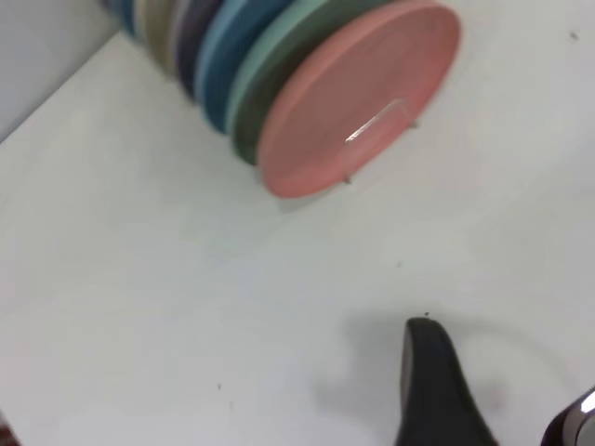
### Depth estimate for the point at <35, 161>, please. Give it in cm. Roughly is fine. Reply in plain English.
From the viewpoint of this photo, the point at <35, 161> is 62 cm away.

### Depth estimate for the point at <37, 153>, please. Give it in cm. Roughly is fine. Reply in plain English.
From the viewpoint of this photo, the point at <37, 153> is 62 cm away.

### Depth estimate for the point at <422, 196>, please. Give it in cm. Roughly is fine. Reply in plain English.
From the viewpoint of this photo, the point at <422, 196> is 54 cm away.

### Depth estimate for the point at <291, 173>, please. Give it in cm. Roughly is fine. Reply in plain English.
From the viewpoint of this photo, the point at <291, 173> is 50 cm away.

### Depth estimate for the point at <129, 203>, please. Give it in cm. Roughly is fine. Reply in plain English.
From the viewpoint of this photo, the point at <129, 203> is 60 cm away.

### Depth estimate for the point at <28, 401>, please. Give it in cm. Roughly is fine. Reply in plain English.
From the viewpoint of this photo, the point at <28, 401> is 60 cm away.

